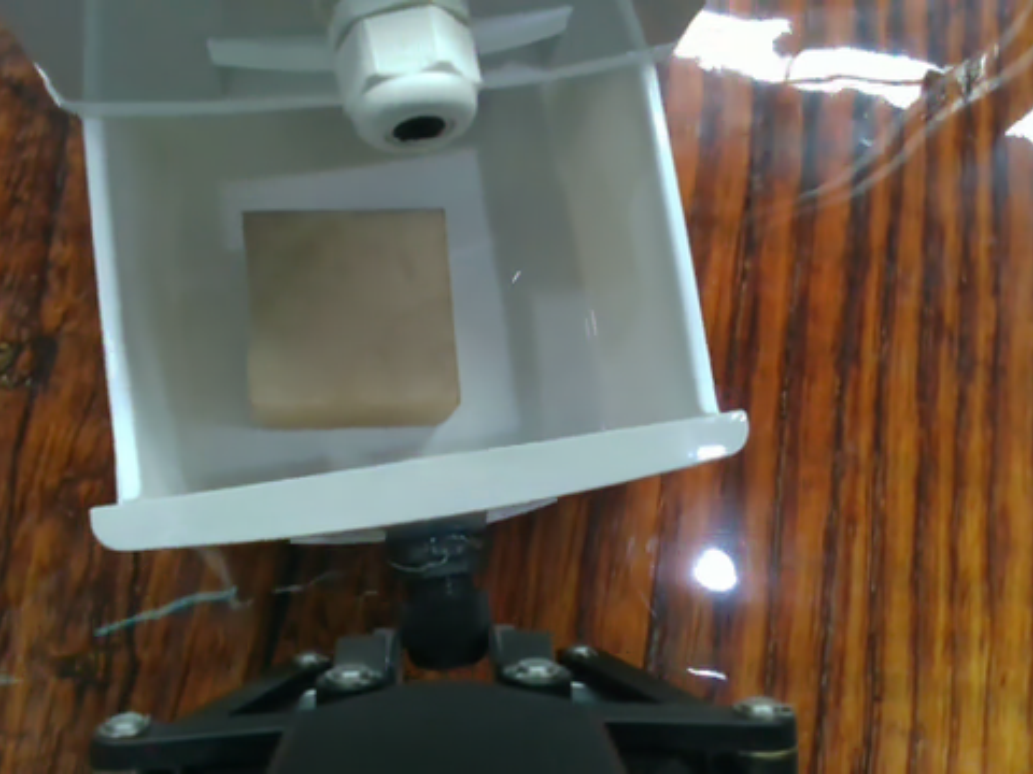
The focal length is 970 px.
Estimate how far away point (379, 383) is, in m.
0.273
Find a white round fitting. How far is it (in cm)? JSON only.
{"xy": [409, 87], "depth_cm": 18.1}
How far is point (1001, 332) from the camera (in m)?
0.374
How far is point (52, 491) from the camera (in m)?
0.328
